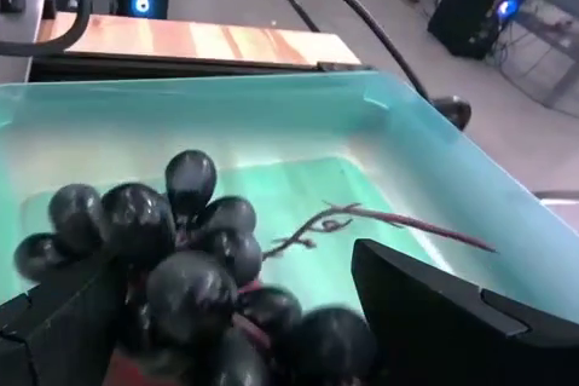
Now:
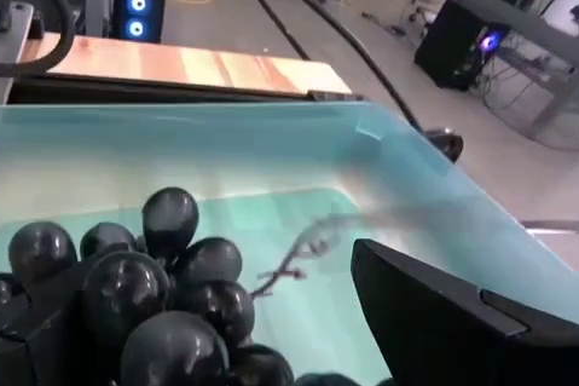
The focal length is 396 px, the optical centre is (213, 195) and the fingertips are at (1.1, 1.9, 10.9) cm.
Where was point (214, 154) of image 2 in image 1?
[227, 126]
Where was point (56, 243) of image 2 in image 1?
[89, 203]
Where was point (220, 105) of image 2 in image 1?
[232, 79]
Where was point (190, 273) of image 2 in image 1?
[208, 229]
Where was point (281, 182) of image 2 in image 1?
[292, 152]
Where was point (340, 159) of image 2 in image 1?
[348, 128]
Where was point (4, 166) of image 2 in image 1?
[32, 140]
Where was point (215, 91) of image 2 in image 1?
[225, 65]
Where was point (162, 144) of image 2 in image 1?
[178, 117]
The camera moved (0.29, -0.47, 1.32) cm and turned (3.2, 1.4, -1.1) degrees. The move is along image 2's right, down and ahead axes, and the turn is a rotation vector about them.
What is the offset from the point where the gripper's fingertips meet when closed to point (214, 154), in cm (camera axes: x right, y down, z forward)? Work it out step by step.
Same point in image 1: (227, 126)
Lens distortion: small
With the camera's turn undone = (227, 126) rotated by (-3.2, -1.4, 1.1) degrees = (218, 149)
Shift in y = 149 - 154 = -5 px, too small to triangulate
Estimated depth ≈ 24.8 cm
Right of the camera = (x - centre x) * depth / focal length = (214 - 213) * 24.8 / 396 = 0.1 cm
Down from the camera = (y - centre y) * depth / focal length = (154 - 195) * 24.8 / 396 = -2.6 cm
From the fingertips = (right, down, depth) - fingertips = (0.1, -2.6, 24.8) - (1.1, 1.9, 10.9) = (-1.0, -4.5, 13.9) cm
Between the fingers? no
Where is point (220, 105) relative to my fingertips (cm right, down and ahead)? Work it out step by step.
Same point in image 1: (232, 79)
Lens distortion: small
With the camera's turn undone = (232, 79) rotated by (-3.2, -1.4, 1.1) degrees = (224, 103)
Shift in x = 224 - 220 = 4 px, too small to triangulate
Estimated depth ≈ 22.6 cm
Right of the camera = (x - centre x) * depth / focal length = (220 - 213) * 22.6 / 396 = 0.4 cm
Down from the camera = (y - centre y) * depth / focal length = (105 - 195) * 22.6 / 396 = -5.1 cm
From the fingertips = (right, down, depth) - fingertips = (0.4, -5.1, 22.6) - (1.1, 1.9, 10.9) = (-0.7, -7.0, 11.7) cm
Between the fingers? no
